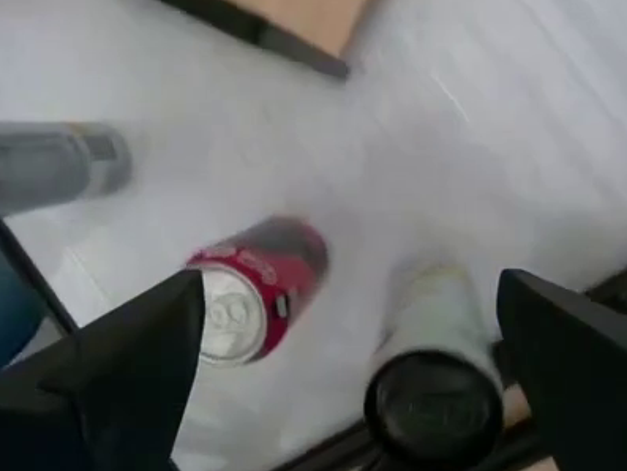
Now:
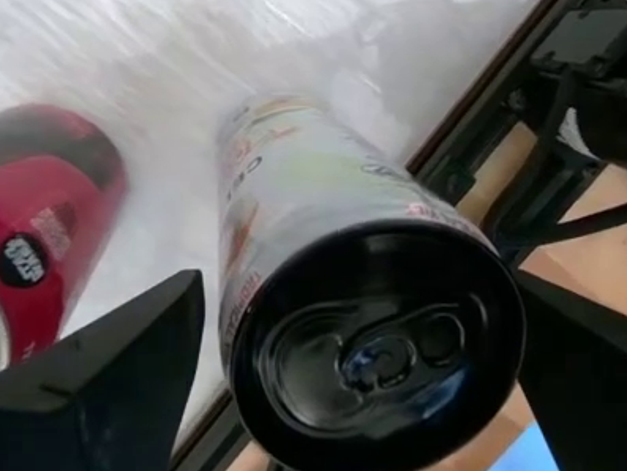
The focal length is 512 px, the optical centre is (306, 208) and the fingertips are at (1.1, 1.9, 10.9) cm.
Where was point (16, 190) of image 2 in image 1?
[286, 271]
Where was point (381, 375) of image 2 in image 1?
[429, 423]
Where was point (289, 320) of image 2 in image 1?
[396, 383]
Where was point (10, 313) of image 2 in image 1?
[269, 327]
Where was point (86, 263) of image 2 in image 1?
[298, 317]
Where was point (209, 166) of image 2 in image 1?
[380, 286]
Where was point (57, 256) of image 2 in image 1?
[291, 309]
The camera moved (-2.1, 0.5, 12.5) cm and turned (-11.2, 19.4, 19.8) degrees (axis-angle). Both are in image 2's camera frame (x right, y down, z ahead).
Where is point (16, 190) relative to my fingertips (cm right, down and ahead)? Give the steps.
Same point in image 1: (286, 271)
Lens distortion: small
Corrected for the turn = (286, 271) rotated by (11.2, -19.4, -19.8) degrees = (114, 207)
Shift in x = 114 - 16 = 98 px
Pixels from centre = 114 - 306 = -192 px
Depth = (focal length * move right - pixels from centre * move ahead) / shift = (512 * (-2.1) - (-192) * 12.5) / 98 = (-1075.2 - (-2400)) / 98 = 1324.8 / 98 = 13.5 cm
Right of the camera = (x - centre x) * depth / focal length = (16 - 306) * 13.5 / 512 = -7.6 cm
Down from the camera = (y - centre y) * depth / focal length = (190 - 208) * 13.5 / 512 = -0.5 cm
Offset = (right, down, depth) - fingertips = (-7.6, -0.5, 13.5) - (1.1, 1.9, 10.9) = (-8.7, -2.4, 2.6) cm
Is that point where the fingertips would close? no
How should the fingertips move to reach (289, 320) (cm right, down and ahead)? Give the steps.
Same point in image 1: (396, 383)
Lens distortion: too large to triangulate
Depth by eye ≈ 9.2 cm
Right of the camera = (x - centre x) * depth / focal length = (289 - 306) * 9.2 / 512 = -0.3 cm
Down from the camera = (y - centre y) * depth / focal length = (320 - 208) * 9.2 / 512 = 2.0 cm
Offset = (right, down, depth) - fingertips = (-0.3, 2.0, 9.2) - (1.1, 1.9, 10.9) = (-1.4, 0.1, -1.7) cm
Is that point where the fingertips would close? yes
